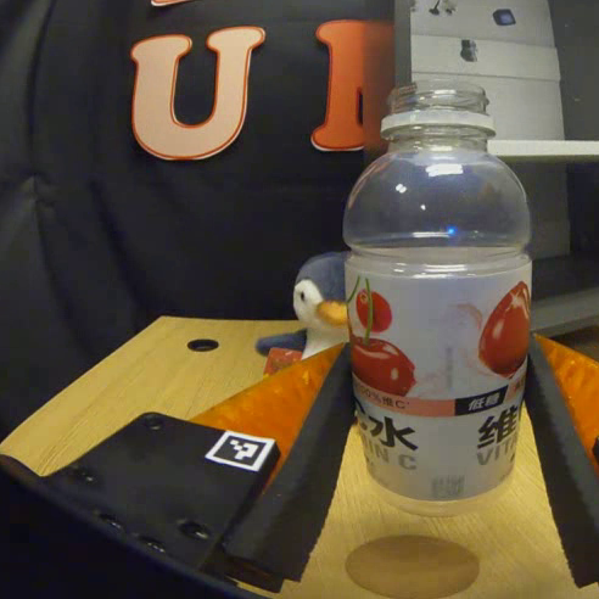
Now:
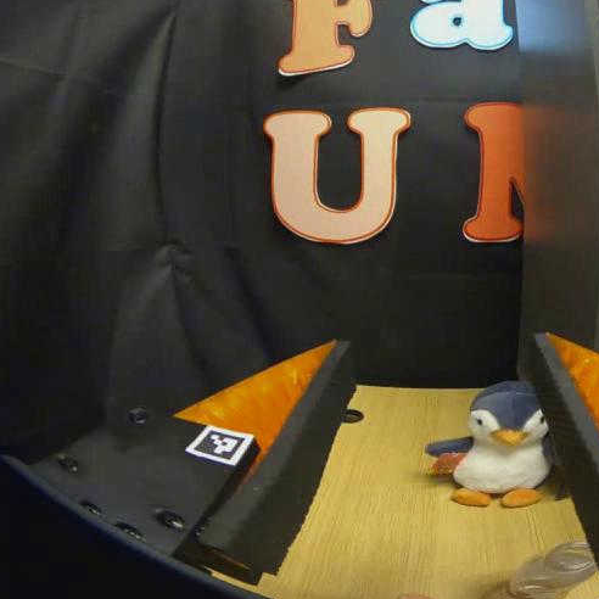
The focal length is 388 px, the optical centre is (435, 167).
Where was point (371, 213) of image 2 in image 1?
[223, 126]
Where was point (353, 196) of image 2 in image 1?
[207, 111]
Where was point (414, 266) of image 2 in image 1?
[262, 180]
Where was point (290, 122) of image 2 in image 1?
[155, 46]
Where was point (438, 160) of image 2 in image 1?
[290, 73]
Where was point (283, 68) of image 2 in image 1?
[155, 0]
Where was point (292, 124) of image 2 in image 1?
[157, 47]
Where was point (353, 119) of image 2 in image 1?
[212, 39]
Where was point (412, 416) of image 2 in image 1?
hidden
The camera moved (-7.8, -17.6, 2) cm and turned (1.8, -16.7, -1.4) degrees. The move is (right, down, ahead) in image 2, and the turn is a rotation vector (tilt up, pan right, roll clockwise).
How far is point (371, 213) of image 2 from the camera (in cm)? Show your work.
Same point in image 1: (223, 126)
Lens distortion: too large to triangulate
Depth ≈ 76.7 cm
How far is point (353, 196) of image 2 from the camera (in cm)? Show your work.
Same point in image 1: (207, 111)
Lens distortion: too large to triangulate
Depth ≈ 78.0 cm
